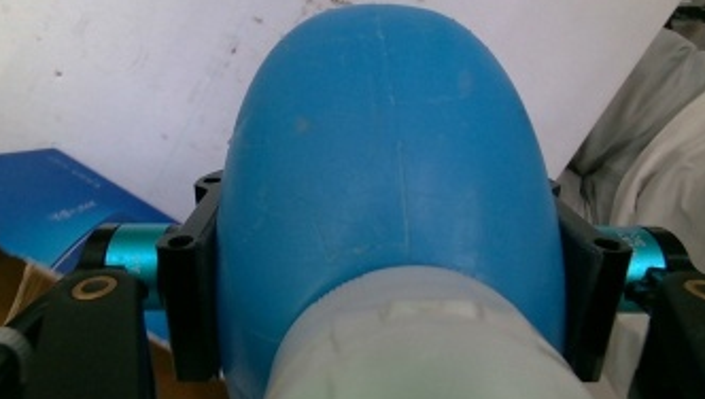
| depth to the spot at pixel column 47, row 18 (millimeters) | 357 |
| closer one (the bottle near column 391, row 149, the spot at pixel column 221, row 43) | bottle near column 391, row 149 |
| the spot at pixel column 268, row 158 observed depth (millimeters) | 82 |
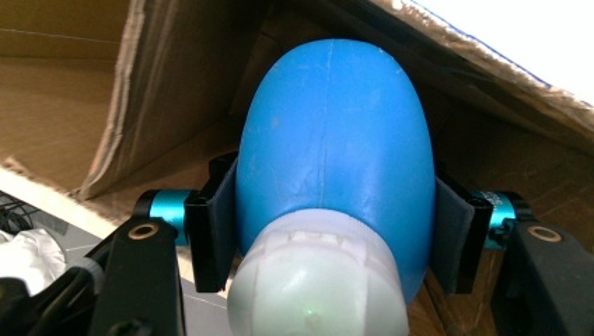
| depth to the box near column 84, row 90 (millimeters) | 159 |
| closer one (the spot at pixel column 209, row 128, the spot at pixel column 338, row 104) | spot at pixel column 338, row 104 |
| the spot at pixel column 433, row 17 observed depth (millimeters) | 81 |
